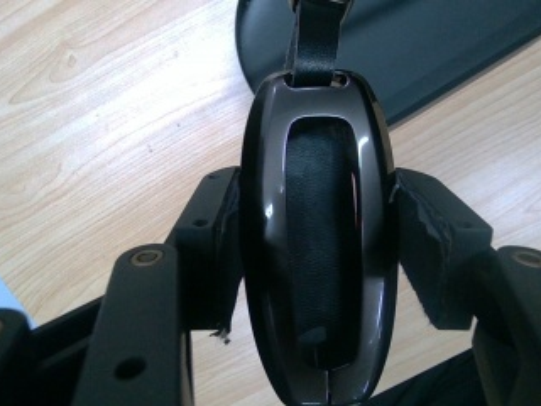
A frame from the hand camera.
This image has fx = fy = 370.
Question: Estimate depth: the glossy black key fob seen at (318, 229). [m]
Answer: 0.101 meters.

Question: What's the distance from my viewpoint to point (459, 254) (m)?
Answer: 0.075 meters.

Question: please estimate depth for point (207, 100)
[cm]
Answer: 30.6 centimeters.

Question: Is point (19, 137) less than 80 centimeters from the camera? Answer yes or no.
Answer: Yes.

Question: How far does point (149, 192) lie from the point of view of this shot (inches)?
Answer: 12.7 inches.

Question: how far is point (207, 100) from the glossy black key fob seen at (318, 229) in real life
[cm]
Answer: 23.3 centimeters.

